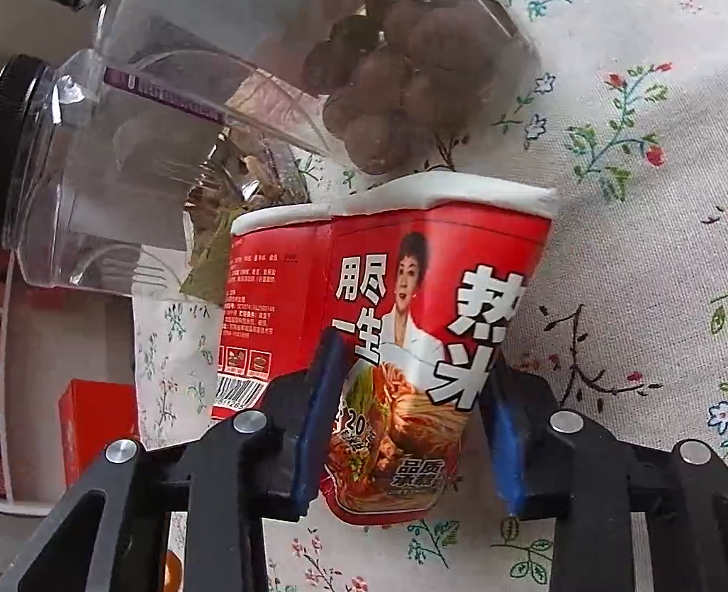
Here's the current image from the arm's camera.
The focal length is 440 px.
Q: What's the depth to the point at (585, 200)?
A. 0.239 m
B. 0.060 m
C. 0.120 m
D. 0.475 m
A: C
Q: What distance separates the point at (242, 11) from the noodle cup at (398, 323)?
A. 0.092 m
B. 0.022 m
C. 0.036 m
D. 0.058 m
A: A
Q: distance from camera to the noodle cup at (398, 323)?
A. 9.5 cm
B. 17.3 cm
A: A
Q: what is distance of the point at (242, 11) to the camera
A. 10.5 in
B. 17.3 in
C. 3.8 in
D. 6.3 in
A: C
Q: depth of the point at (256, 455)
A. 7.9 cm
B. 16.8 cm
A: A
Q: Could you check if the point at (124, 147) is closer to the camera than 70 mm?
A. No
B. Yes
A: A
